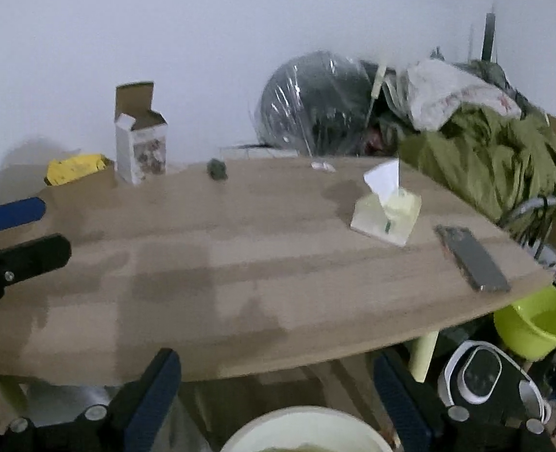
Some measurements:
the opened carton at (140, 145) depth from viewpoint (inches) ... 22.1
the spot at (504, 144) depth from viewpoint (inches) ... 27.5
the tissue pack at (387, 208) depth from viewpoint (inches) ... 16.6
the yellow packet at (76, 166) depth from viewpoint (inches) ... 20.5
the small dark scrap at (217, 169) depth from viewpoint (inches) ... 24.6
the spot at (143, 203) depth from viewpoint (inches) ... 20.4
the white scrap at (324, 166) or the cream trash bin at (377, 437) nearer camera ... cream trash bin
camera depth of the table at (251, 286) (inches) ... 13.4
